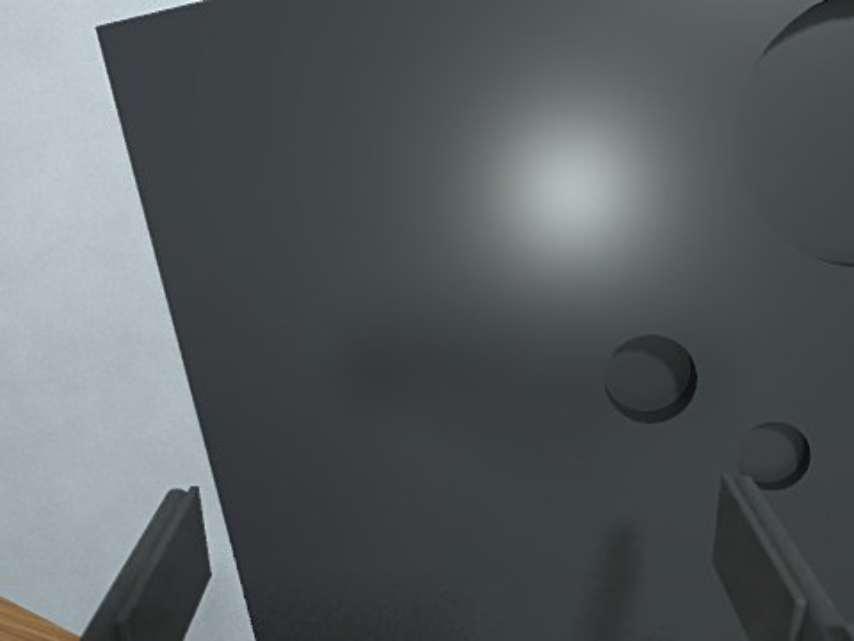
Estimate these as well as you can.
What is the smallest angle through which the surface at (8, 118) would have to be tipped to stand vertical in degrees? 90
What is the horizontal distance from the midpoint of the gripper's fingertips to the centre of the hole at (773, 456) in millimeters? 53
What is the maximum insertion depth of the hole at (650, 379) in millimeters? 8
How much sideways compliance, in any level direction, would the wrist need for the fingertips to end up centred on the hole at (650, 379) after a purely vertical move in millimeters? 32
